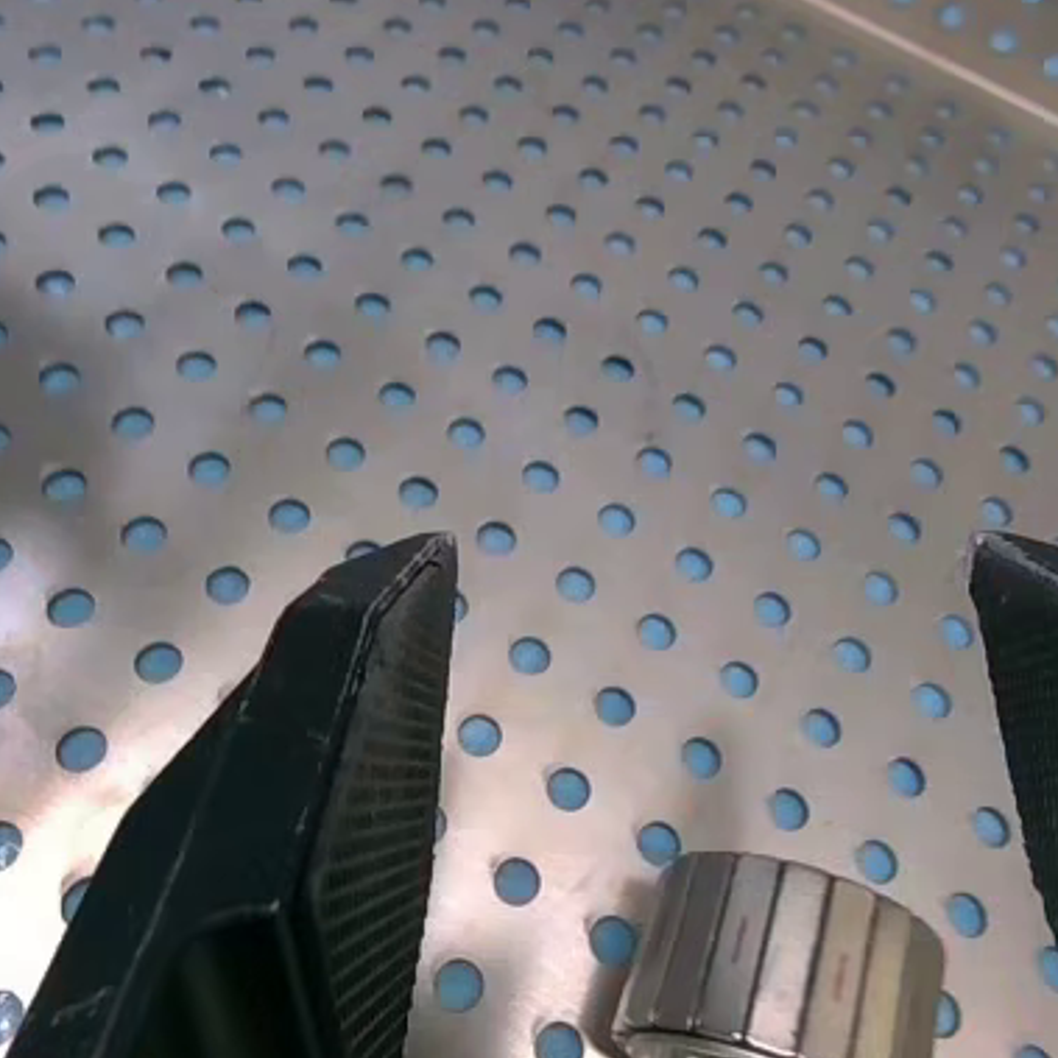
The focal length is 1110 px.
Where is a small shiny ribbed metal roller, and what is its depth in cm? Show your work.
Pixel: (780, 995)
Endpoints: (637, 965), (933, 1024)
Size in pixels = sqrt((933 - 637)^2 + (1024 - 965)^2) = 302 px
Actual size ≈ 3.4 cm
Distance from the camera = focal length * actual size / size in pixels = 1110 * 3.4 / 302 = 12.5 cm
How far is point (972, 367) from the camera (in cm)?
22.6
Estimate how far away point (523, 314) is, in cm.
20.6
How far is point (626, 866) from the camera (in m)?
0.15
